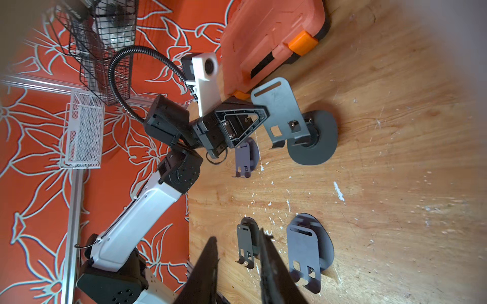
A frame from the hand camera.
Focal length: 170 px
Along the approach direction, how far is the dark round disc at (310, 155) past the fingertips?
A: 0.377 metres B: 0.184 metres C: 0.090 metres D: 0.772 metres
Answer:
B
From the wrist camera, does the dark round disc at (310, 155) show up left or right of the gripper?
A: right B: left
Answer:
A
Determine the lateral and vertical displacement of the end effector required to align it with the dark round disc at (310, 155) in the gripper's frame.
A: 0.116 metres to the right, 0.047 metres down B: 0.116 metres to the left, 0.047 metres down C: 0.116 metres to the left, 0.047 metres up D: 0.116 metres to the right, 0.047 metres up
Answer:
A
